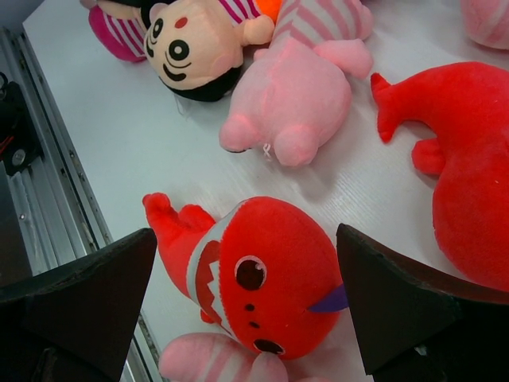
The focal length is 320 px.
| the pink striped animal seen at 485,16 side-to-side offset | 18.9 centimeters to the right |
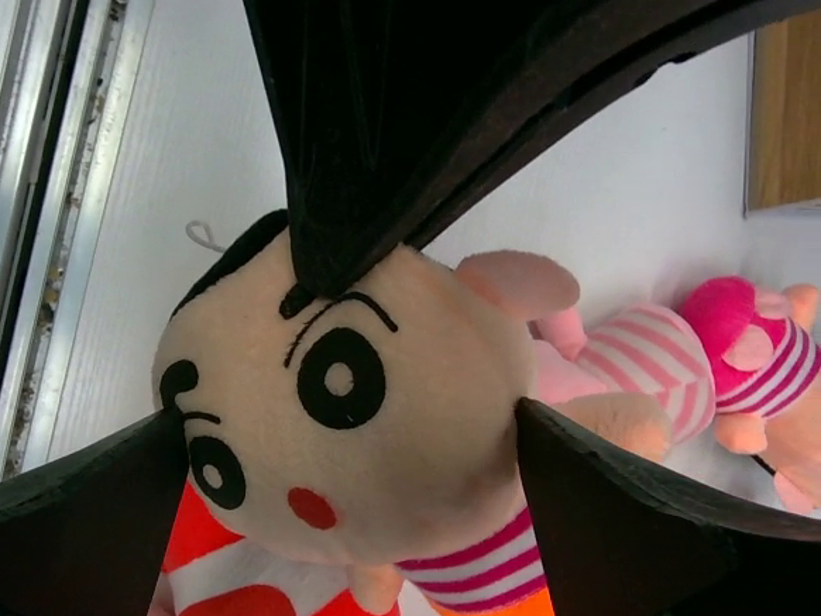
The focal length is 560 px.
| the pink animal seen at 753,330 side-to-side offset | 24.3 centimeters to the right |
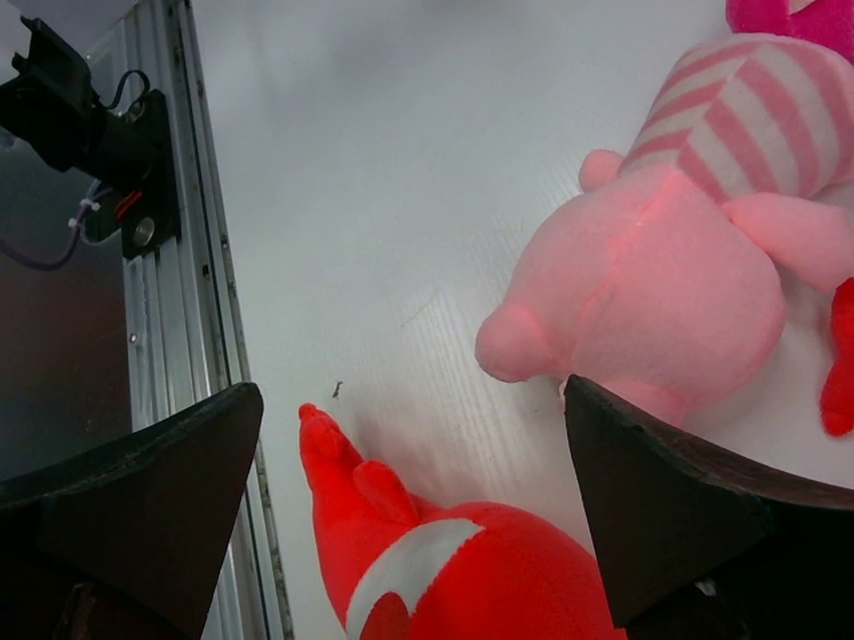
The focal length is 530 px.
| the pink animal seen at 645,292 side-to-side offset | 9.1 centimeters to the right |
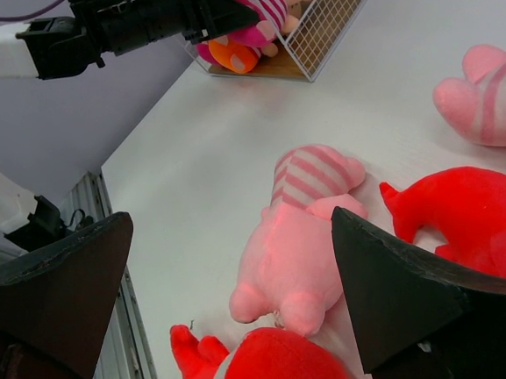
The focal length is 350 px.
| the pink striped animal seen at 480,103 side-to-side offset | 19.9 centimeters to the right |
